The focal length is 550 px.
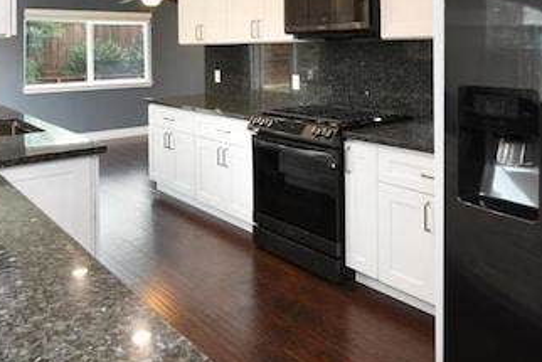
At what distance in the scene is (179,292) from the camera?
322 centimetres

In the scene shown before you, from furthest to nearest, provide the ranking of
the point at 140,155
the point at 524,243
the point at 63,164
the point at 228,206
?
the point at 140,155 > the point at 228,206 > the point at 63,164 > the point at 524,243

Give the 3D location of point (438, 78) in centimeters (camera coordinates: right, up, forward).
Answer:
(54, 33, 173)

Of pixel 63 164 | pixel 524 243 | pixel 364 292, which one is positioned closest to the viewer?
pixel 524 243

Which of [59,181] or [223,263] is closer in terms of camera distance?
[59,181]

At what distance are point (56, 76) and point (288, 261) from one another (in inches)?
223

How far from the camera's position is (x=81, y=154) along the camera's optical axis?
99.6 inches

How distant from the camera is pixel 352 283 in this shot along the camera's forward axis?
3.24m

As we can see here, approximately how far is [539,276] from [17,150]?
7.06 feet

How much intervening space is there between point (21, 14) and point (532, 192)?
739 cm

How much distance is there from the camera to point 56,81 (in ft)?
25.8

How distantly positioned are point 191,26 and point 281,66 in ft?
3.42

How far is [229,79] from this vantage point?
17.1 feet

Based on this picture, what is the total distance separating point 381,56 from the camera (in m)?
3.56

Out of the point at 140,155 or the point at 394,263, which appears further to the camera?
the point at 140,155

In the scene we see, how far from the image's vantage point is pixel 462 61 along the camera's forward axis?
1553 mm

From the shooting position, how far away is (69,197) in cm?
254

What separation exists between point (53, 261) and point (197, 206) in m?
3.57

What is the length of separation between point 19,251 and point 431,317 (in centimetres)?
212

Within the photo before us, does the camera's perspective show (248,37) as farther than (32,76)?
No

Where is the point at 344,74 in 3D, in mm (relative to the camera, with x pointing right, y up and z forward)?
(524, 759, 3862)

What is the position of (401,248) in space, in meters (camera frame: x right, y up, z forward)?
(0.67, -0.34, 2.86)

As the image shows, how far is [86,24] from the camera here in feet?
26.1
